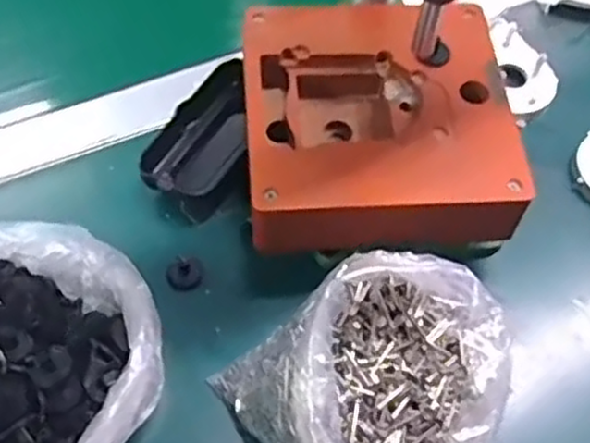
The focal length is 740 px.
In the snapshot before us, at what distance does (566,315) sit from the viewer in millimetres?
437

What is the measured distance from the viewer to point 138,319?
0.389 meters

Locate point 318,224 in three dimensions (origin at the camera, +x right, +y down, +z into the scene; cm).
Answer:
(1.4, 0.2, 43.5)

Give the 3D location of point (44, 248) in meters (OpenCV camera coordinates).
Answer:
(-0.136, 0.015, 0.409)

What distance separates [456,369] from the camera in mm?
325

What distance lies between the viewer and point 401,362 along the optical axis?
331mm

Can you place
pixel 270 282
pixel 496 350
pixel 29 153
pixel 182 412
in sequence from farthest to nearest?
pixel 29 153 → pixel 270 282 → pixel 182 412 → pixel 496 350

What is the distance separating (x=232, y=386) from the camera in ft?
1.298

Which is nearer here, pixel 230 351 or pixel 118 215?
pixel 230 351

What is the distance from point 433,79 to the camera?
439 mm

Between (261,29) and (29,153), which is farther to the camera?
(29,153)

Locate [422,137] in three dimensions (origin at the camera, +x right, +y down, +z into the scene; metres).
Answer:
(0.071, -0.047, 0.419)

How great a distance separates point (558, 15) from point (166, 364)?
39.0cm

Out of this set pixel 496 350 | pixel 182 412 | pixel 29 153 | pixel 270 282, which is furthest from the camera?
pixel 29 153

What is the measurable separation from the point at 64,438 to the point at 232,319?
0.117m

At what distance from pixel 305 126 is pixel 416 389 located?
0.181 meters

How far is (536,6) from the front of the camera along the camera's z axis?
0.570m

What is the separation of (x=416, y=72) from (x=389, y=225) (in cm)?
9.0

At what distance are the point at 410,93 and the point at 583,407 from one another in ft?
0.668

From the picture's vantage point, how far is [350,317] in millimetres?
337

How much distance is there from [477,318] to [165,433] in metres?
0.175

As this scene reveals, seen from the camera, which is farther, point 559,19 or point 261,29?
point 559,19

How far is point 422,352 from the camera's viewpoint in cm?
33.1
